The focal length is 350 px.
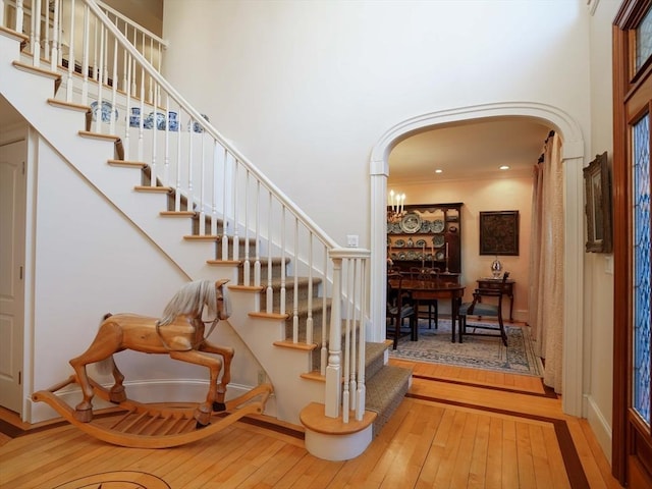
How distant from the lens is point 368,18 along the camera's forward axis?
338cm

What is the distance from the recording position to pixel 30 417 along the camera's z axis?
2.40 m

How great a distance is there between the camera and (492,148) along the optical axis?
5.07 m

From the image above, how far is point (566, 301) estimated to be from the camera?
2.61 meters

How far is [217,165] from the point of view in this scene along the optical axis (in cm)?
362

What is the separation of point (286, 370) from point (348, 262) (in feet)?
3.01

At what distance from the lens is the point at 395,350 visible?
4305mm

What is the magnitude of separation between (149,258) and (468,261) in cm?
579

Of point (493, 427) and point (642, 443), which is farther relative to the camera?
point (493, 427)

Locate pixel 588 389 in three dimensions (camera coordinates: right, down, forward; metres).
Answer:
(1.90, 1.05, 2.54)

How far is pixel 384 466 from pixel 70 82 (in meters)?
3.33

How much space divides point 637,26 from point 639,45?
0.34ft

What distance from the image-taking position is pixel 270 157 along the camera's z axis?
12.4ft

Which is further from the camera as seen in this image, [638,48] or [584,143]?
[584,143]

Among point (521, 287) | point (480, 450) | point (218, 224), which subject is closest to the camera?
point (480, 450)

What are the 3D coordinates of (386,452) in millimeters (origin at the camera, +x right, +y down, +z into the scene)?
(368, 1265, 2129)

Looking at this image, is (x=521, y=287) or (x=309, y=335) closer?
(x=309, y=335)

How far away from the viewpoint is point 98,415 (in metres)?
2.54

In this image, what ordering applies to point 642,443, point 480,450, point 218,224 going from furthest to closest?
point 218,224
point 480,450
point 642,443

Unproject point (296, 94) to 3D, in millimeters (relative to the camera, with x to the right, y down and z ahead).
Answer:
(-305, -1581, 3689)

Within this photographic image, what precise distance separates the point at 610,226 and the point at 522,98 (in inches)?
53.4

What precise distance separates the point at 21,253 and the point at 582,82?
169 inches

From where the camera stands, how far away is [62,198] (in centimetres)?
250
